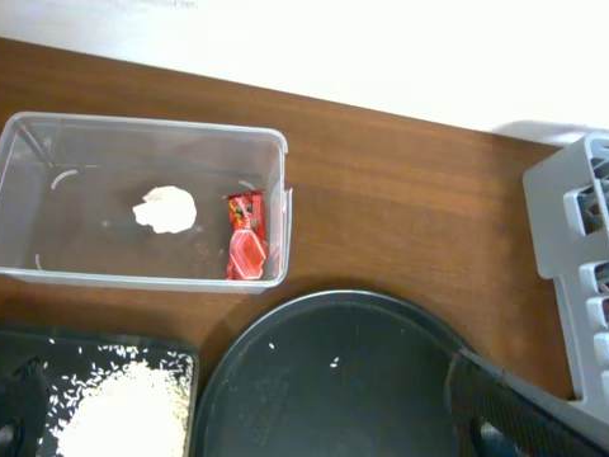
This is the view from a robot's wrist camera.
The round tray at pixel (326, 385): offset from the fingertips, in the hand frame? In mm, please.
Answer:
You'd move 88 millimetres right, 297 millimetres down and 276 millimetres forward.
The red sachet at pixel (246, 207) is how far from the camera? In mm, please.
Answer:
Its depth is about 518 millimetres.
